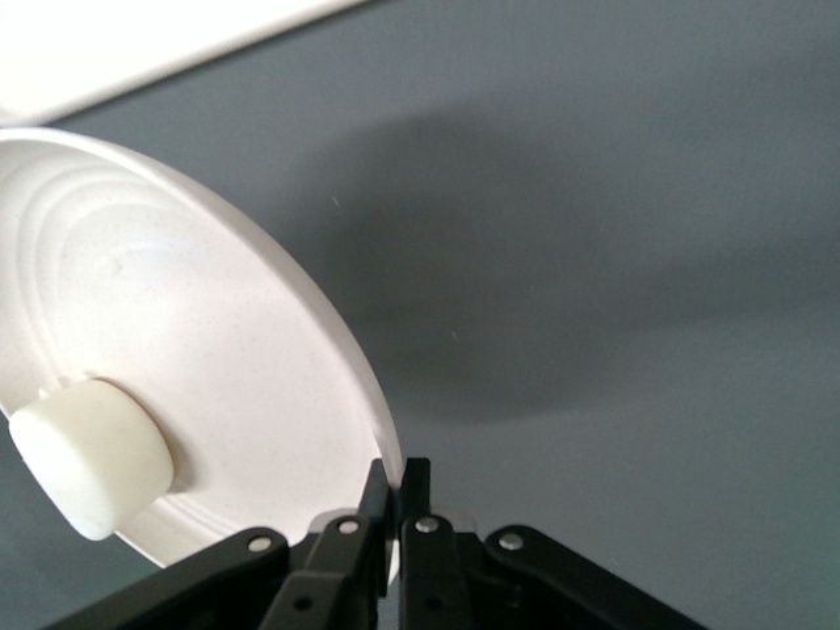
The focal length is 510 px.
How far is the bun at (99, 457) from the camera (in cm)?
18.1
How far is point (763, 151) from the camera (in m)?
0.25
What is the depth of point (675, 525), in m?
0.38
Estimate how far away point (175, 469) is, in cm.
20.4
